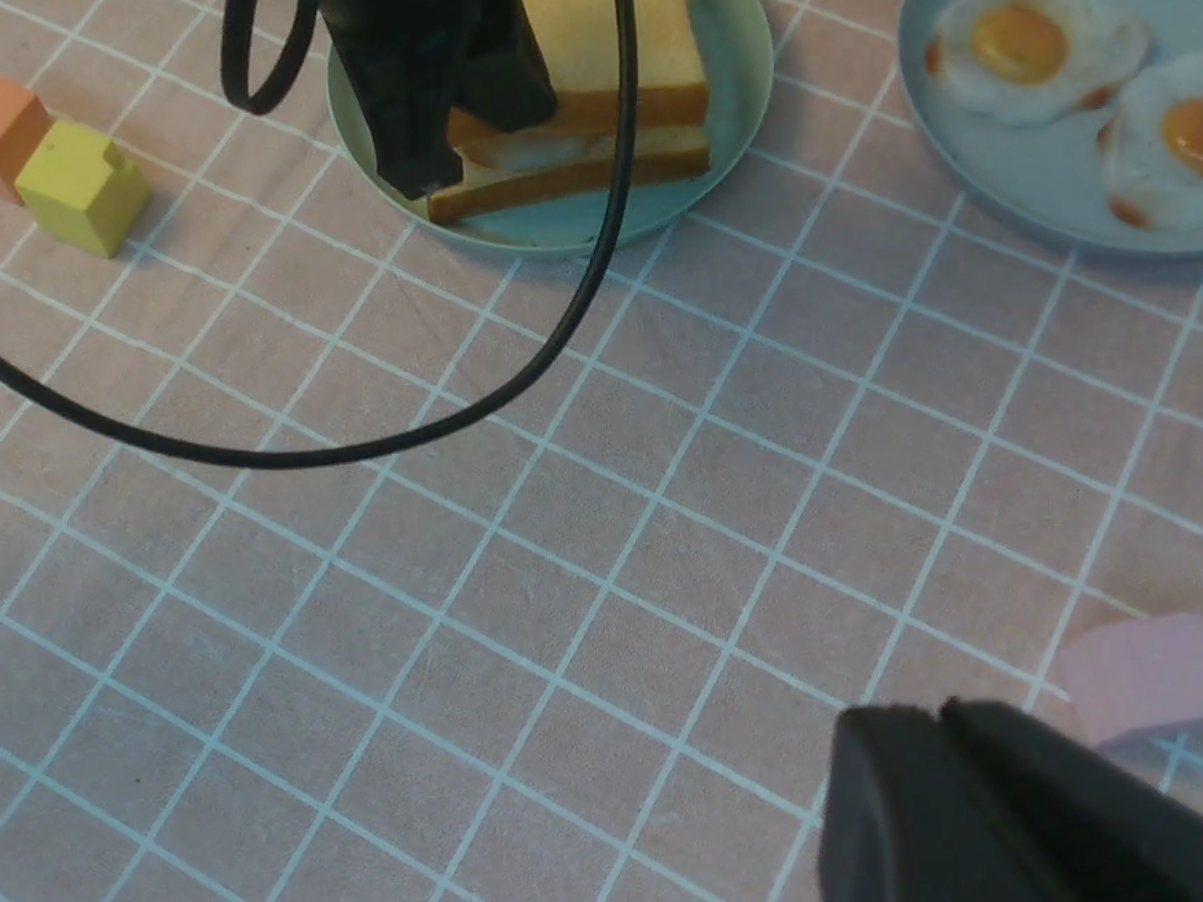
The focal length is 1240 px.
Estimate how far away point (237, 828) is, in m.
0.437
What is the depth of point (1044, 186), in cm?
51.0
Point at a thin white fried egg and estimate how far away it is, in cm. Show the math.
Location: (1035, 51)
Edge pixels: (936, 28), (1122, 83)
Span in the image = sqrt((1122 - 936)^2 + (83 - 28)^2) = 194 px
Physical span ≈ 7.8 cm
Depth = focal length * physical span / span in the image = 1240 * 7.8 / 194 = 49.9 cm
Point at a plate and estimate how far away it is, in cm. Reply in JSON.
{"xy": [546, 230], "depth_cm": 52.2}
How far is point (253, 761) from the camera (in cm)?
44.6
